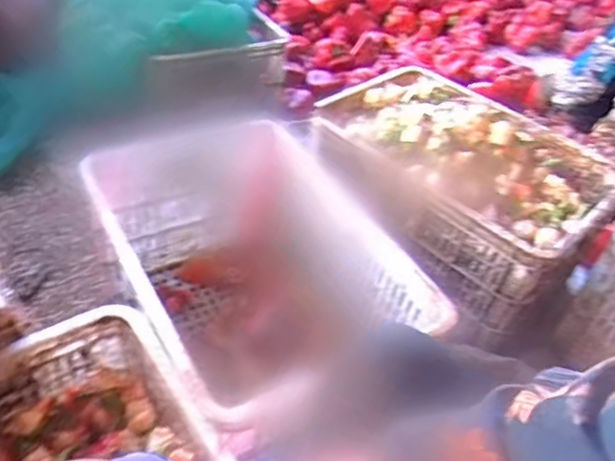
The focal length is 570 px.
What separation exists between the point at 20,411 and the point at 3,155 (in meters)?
0.881

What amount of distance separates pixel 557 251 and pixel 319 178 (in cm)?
37.1

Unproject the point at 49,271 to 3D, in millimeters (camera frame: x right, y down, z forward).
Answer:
(-494, 79, 1063)

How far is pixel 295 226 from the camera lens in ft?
3.270

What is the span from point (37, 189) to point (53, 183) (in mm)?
43

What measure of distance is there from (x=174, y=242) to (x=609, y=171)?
2.706 feet

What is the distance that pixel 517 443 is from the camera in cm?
35.2

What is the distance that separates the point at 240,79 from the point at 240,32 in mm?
102

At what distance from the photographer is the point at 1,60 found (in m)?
1.435

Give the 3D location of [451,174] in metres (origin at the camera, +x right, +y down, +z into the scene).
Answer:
(0.249, -0.097, 1.011)

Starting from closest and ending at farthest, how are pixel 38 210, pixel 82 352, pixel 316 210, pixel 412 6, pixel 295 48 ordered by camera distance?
pixel 82 352 < pixel 316 210 < pixel 38 210 < pixel 295 48 < pixel 412 6

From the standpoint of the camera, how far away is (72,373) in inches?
27.27

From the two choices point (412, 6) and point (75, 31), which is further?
point (412, 6)

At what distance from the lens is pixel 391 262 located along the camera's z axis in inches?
32.51

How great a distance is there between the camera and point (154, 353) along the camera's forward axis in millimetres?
641

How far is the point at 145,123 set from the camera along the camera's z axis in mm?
1361

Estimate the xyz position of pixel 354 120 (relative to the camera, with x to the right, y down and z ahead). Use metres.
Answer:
(0.086, -0.205, 1.073)

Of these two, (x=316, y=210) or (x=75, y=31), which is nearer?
(x=316, y=210)

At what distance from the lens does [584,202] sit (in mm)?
1061

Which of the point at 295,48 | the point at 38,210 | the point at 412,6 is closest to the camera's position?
the point at 38,210

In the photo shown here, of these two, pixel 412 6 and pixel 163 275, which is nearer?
pixel 163 275

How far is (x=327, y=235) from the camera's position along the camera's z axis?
0.946m

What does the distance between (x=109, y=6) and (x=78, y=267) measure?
0.563 m
